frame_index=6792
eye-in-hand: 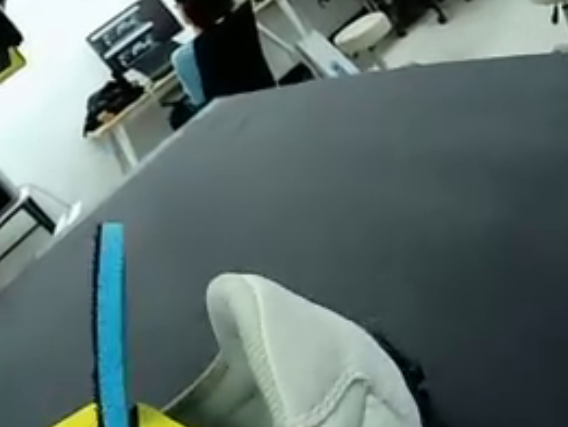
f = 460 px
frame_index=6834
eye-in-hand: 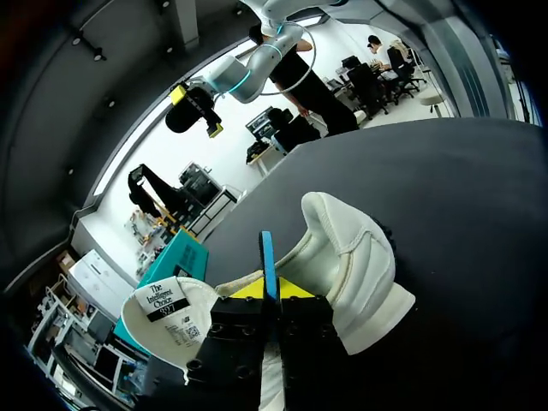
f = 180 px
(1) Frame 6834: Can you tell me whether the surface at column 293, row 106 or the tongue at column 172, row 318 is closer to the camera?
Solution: tongue at column 172, row 318
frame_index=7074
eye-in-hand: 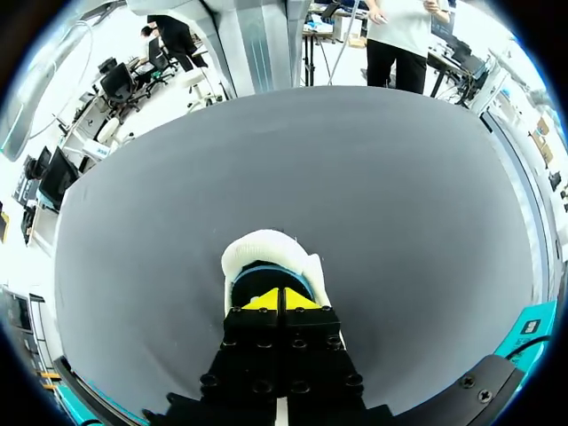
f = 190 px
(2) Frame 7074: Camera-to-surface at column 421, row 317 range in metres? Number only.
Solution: 0.16
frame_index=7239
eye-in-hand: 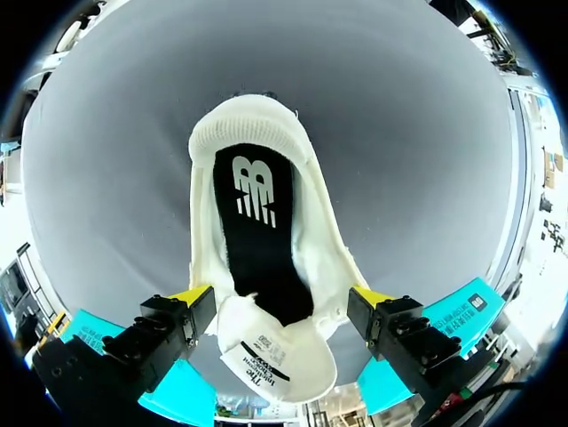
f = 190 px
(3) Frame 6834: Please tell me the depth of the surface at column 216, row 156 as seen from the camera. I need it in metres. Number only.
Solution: 2.84
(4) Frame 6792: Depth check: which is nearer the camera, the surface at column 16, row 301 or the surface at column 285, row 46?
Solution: surface at column 16, row 301
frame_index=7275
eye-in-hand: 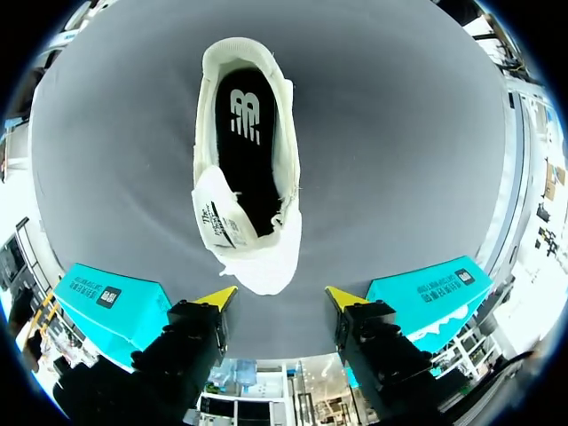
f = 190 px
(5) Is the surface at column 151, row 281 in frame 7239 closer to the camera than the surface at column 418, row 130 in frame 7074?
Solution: yep
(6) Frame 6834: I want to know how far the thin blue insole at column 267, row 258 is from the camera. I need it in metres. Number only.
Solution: 0.11
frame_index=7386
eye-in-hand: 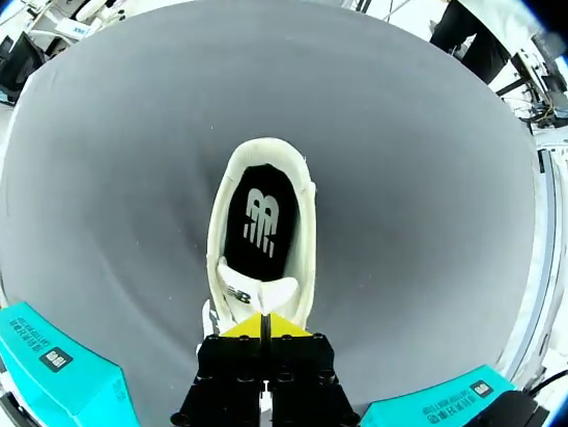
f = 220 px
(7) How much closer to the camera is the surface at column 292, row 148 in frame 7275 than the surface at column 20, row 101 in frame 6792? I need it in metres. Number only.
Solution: 2.43
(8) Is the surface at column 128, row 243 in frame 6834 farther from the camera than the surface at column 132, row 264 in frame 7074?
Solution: yep
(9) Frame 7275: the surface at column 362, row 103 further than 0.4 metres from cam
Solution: nope
